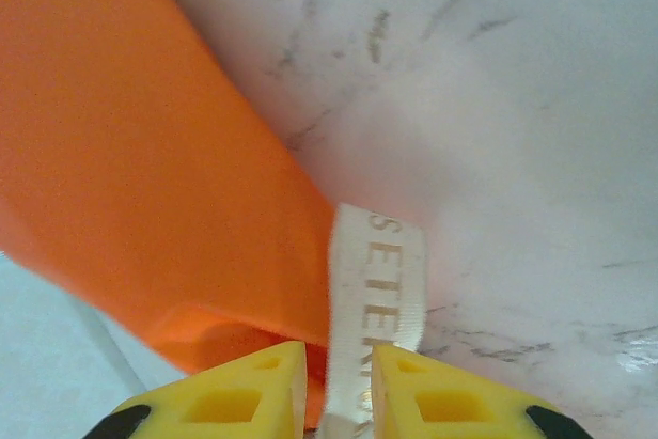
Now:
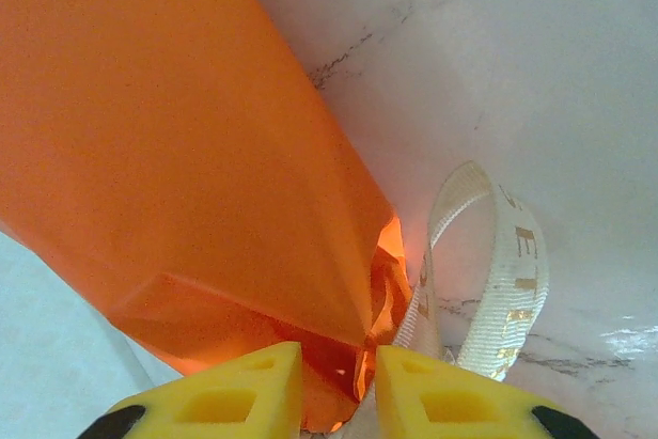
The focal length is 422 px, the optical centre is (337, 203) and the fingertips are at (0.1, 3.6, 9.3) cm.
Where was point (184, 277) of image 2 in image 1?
[197, 303]
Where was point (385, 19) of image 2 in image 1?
[337, 99]
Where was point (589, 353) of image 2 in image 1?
[522, 341]
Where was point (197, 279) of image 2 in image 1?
[207, 304]
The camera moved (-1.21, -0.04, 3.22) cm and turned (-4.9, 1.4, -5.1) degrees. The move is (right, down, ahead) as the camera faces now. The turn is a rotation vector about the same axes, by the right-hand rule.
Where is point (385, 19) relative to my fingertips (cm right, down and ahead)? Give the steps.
In image 1: (337, 99)
Lens distortion: small
With the camera's turn undone = (337, 99) rotated by (4.9, -1.4, 5.1) degrees = (338, 60)
Disparity in x = 338 - 385 = -47 px
Pixels from centre = 338 - 337 = 1 px
Depth = (focal length * move right - pixels from centre * move ahead) / disparity = (422 * (-1.21) - 1 * 3.22) / (-47) = (-510.62 - 3.22) / (-47) = -513.84 / (-47) = 10.9 cm
Right of the camera = (x - centre x) * depth / focal length = (385 - 337) * 10.9 / 422 = 1.2 cm
Down from the camera = (y - centre y) * depth / focal length = (19 - 203) * 10.9 / 422 = -4.8 cm
From the fingertips = (right, down, depth) - fingertips = (1.2, -4.8, 10.9) - (0.1, 3.6, 9.3) = (1.1, -8.4, 1.6) cm
If I closed now, would that point be between the fingertips? no
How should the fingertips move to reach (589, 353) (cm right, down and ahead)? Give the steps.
In image 1: (522, 341)
Lens distortion: small
With the camera's turn undone = (522, 341) rotated by (4.9, -1.4, 5.1) degrees = (494, 316)
Disparity in x = 494 - 589 = -95 px
Pixels from centre = 494 - 337 = 157 px
Depth = (focal length * move right - pixels from centre * move ahead) / disparity = (422 * (-1.21) - 157 * 3.22) / (-95) = (-510.62 - 505.54) / (-95) = -1016.16 / (-95) = 10.7 cm
Right of the camera = (x - centre x) * depth / focal length = (589 - 337) * 10.7 / 422 = 6.4 cm
Down from the camera = (y - centre y) * depth / focal length = (353 - 203) * 10.7 / 422 = 3.8 cm
From the fingertips = (right, down, depth) - fingertips = (6.4, 3.8, 10.7) - (0.1, 3.6, 9.3) = (6.3, 0.2, 1.4) cm
If I closed now, would that point be between the fingertips? no
